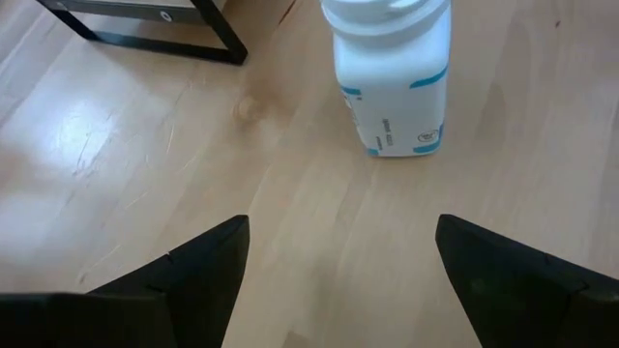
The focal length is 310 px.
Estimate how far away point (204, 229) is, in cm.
17.0
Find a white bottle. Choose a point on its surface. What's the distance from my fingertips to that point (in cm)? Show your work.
Where the fingertips would meet: pixel (341, 232), depth ≈ 11.0 cm
White bottle: pixel (393, 78), depth ≈ 9.5 cm
Ahead = object depth − fingertip depth = 9.5 − 11.0 = -1.5 cm
Right of the fingertips ≈ 1.4 cm
Down from the fingertips ≈ -4.9 cm
Distance = √(ahead² + right² + down²) = √((-1.5)² + 1.4² + (-4.9)²) = 5.3 cm
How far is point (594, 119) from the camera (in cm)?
12.9
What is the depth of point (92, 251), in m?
0.189
